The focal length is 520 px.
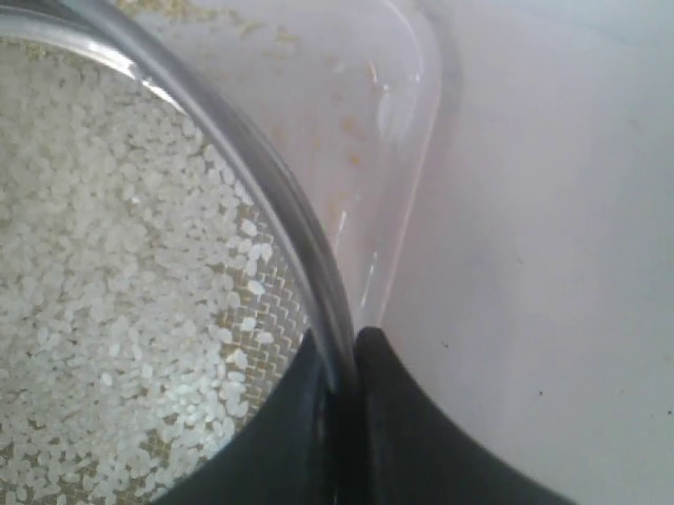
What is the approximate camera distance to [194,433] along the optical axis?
139mm

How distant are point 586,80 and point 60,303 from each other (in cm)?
15.3

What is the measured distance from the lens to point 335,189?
14.9cm

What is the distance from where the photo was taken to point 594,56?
5.48 inches

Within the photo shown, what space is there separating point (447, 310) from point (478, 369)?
0.77 inches

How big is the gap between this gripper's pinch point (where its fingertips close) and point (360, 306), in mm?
34

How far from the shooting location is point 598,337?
14.6 cm

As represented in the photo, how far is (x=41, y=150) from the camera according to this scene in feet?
0.459

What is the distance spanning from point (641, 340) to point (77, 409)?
15.5cm

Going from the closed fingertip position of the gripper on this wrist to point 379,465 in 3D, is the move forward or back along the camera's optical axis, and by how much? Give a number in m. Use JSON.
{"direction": "back", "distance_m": 0.053}

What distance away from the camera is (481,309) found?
150 mm

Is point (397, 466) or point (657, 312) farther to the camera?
point (657, 312)

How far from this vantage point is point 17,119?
13.9cm

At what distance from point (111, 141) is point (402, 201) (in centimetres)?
8.1

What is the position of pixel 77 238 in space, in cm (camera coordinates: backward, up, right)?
(-14.1, -0.2, -7.0)

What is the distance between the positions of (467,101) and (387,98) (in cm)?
2.2

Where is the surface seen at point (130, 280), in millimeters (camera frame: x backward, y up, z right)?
(-140, -13, -55)

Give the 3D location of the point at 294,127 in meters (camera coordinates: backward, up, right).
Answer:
(-0.150, 0.030, -0.012)

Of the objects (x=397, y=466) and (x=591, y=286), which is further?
(x=591, y=286)

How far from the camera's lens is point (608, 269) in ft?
0.473

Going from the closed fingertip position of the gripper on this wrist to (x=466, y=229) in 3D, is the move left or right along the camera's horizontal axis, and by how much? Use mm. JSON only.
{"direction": "right", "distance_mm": 36}

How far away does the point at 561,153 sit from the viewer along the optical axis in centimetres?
14.3

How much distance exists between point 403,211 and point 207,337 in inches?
2.54

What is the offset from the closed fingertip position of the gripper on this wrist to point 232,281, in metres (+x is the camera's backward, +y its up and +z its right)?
(-0.019, 0.020, -0.029)
